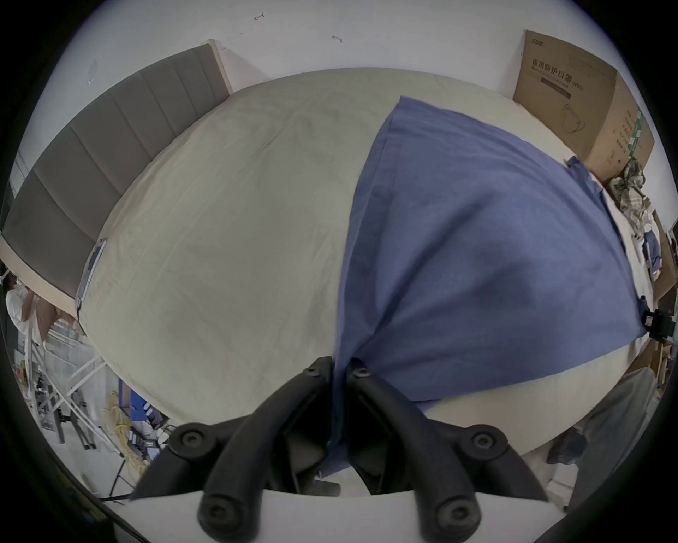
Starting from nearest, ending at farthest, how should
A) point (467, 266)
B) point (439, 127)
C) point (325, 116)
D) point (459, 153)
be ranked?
point (467, 266) → point (459, 153) → point (439, 127) → point (325, 116)

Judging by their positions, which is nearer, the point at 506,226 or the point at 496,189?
the point at 506,226

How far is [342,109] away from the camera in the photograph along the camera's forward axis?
289mm

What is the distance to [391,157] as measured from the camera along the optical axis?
0.674 ft

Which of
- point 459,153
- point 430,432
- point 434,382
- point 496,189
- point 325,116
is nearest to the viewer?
point 430,432

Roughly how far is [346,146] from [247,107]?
437 millimetres

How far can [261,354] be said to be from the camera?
126mm

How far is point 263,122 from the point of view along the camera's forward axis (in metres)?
0.302

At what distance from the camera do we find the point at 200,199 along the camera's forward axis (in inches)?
8.38

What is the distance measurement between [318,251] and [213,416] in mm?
158

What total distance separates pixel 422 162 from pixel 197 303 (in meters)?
0.278

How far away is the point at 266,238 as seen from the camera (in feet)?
0.552

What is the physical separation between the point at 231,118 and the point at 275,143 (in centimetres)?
30.1

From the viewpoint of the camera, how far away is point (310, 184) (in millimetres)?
194

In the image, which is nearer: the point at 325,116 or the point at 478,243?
the point at 478,243

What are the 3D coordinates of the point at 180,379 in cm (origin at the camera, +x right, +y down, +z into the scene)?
(-13.5, 9.1, 11.9)

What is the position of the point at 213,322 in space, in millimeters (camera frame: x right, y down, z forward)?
(-102, 41, 139)

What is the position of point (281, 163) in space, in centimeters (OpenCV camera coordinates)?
(-7.2, -13.5, 21.9)

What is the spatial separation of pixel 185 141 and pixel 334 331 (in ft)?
2.048

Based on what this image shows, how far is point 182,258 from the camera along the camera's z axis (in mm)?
172

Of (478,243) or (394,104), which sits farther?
(394,104)

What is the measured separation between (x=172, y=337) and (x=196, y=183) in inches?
8.98

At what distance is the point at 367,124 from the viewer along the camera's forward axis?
0.249 m
